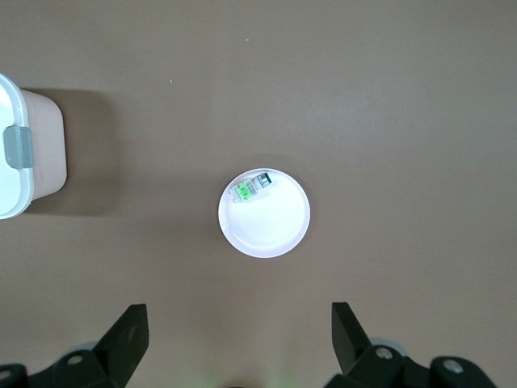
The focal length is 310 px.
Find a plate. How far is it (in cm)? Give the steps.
Pixel: (266, 225)
Opposite edges: (218, 212), (309, 212)
Size in the image = 309 - 218 = 91 px
True size: about 18.5 cm
Depth = focal length * true size / size in the image = 310 * 18.5 / 91 = 63.0 cm
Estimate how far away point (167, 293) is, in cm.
69.0
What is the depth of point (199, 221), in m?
0.659
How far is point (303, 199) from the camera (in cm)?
62.8
